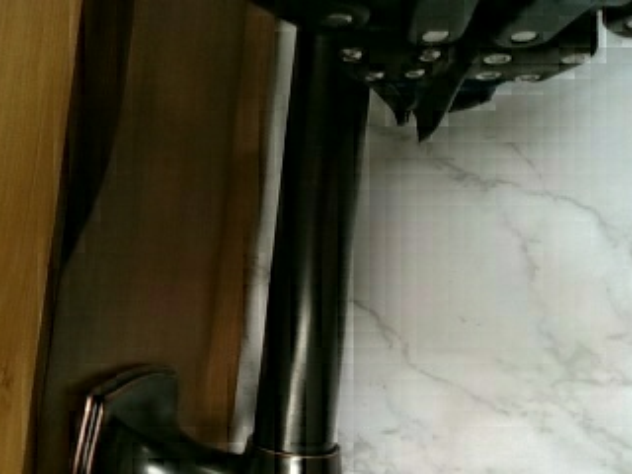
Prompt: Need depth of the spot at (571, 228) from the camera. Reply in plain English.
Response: Relative to the camera, the spot at (571, 228) sits at a depth of 220 mm.

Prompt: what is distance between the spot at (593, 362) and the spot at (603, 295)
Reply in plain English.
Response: In the real scene, the spot at (593, 362) and the spot at (603, 295) are separated by 23 mm, point to point.

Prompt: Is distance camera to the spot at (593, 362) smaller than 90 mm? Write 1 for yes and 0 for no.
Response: 0

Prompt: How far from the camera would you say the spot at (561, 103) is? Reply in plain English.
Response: The spot at (561, 103) sits 223 mm from the camera.

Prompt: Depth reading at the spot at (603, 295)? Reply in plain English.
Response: The camera is separated from the spot at (603, 295) by 217 mm.

